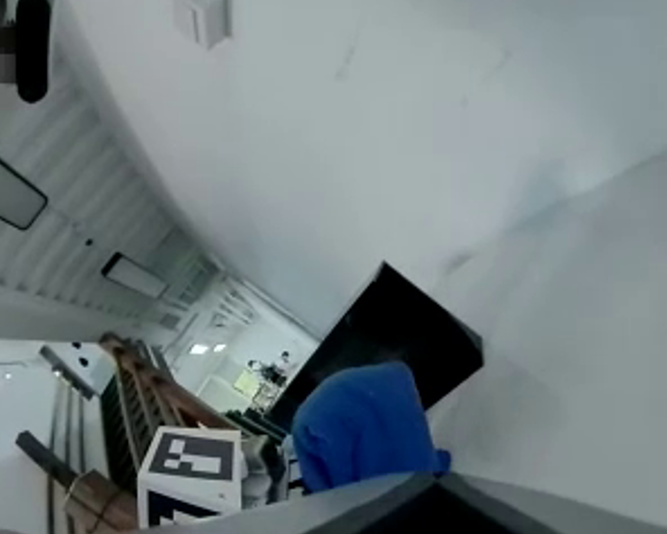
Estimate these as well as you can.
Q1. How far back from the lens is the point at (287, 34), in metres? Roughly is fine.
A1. Estimated at 0.43 metres.

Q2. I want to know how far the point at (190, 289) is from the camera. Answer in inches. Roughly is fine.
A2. About 166 inches from the camera.

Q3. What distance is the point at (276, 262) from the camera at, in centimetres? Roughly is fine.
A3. I'd estimate 174 centimetres.

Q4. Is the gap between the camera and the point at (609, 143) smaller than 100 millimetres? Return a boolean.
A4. false

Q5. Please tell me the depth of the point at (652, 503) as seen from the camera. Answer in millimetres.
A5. Looks like 74 millimetres.

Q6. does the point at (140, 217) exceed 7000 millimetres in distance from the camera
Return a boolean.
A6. false

